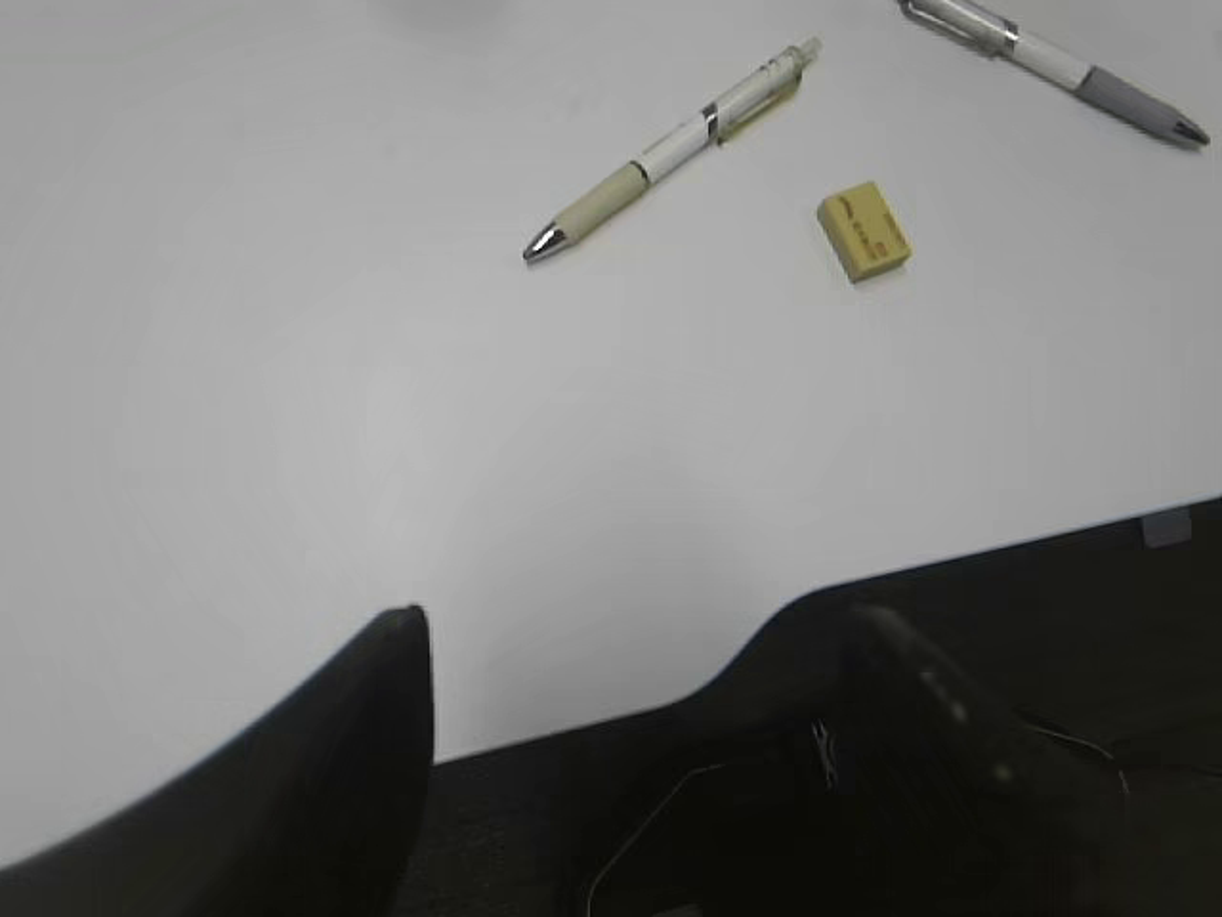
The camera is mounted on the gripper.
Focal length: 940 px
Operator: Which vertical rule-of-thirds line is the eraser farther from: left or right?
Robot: Left
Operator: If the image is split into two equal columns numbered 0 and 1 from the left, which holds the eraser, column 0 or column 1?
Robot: Column 1
